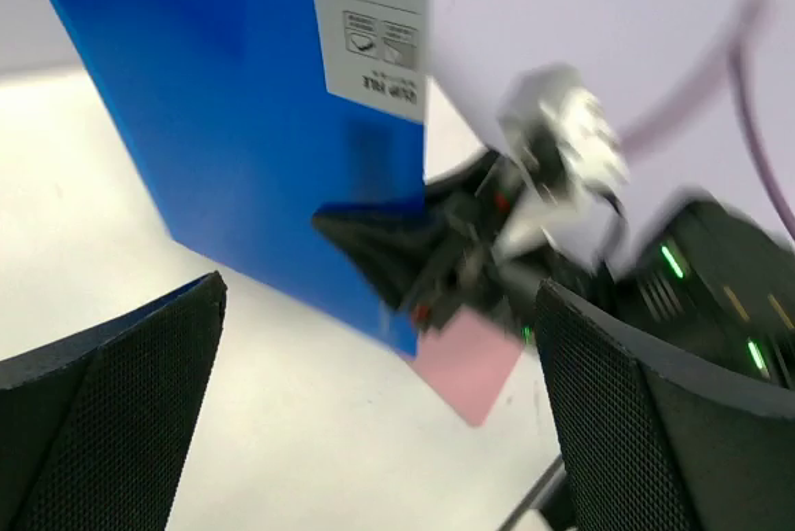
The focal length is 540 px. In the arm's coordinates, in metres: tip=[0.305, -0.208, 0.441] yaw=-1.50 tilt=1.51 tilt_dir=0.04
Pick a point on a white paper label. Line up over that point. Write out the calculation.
White paper label: at (374, 41)
Where the gripper would land: (166, 497)
Error right in the picture ~ -0.006 m (measured in the arm's xy plane; from this camera angle, the point appears right of the landing spot)
Error up in the picture ~ 0.104 m
Picture right, in the arm's axes = (cos(yaw), sin(yaw)) = (cos(-1.50), sin(-1.50)) = (0.071, -0.997)
Picture up, in the arm's axes = (-sin(yaw), cos(yaw)) = (0.997, 0.071)
Move = error right * picture right + error up * picture up = -0.006 * (0.071, -0.997) + 0.104 * (0.997, 0.071) = (0.103, 0.013) m
New position = tip + move = (0.305, -0.208) + (0.103, 0.013) = (0.408, -0.195) m
Length of the move = sqrt(0.103**2 + 0.013**2) = 0.104 m
Lined up before the move (within 0.02 m)? 0.104 >= 0.02, so no
